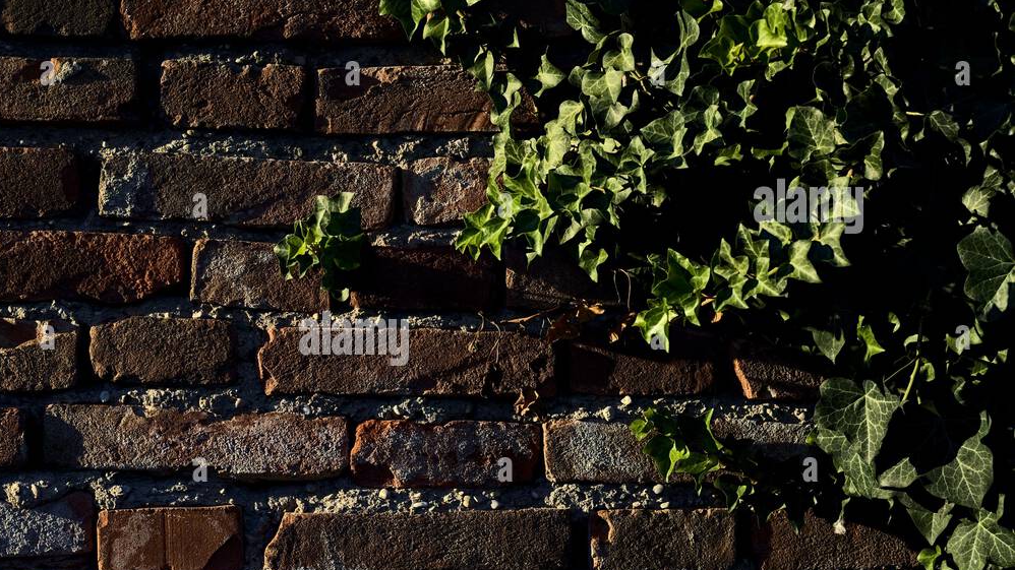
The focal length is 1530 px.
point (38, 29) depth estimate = 1.178 metres
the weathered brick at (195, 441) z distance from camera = 1.167 metres
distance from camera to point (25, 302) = 1.176 metres
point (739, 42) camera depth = 1.096 metres
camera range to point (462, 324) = 1.180 metres
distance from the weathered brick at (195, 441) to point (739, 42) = 0.495 metres
